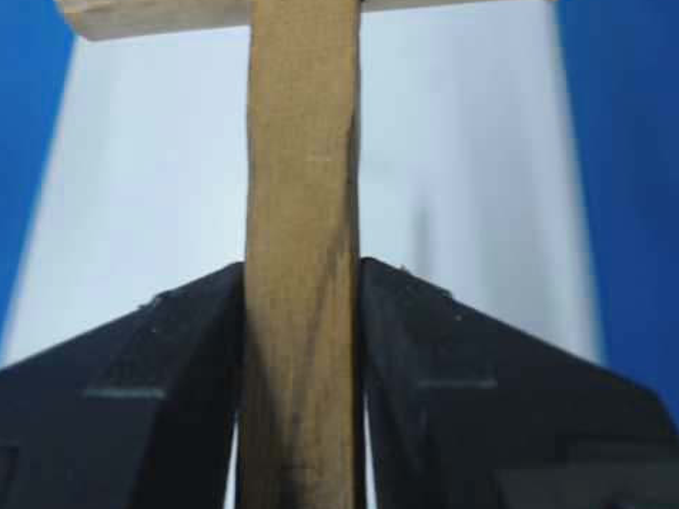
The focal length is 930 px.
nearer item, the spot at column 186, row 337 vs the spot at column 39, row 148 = the spot at column 186, row 337
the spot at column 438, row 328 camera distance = 102mm
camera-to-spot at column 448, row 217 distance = 385mm
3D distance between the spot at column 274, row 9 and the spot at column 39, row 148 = 239mm
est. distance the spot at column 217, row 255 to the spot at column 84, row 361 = 258mm
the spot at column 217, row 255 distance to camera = 349mm
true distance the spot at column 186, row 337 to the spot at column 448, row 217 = 294mm
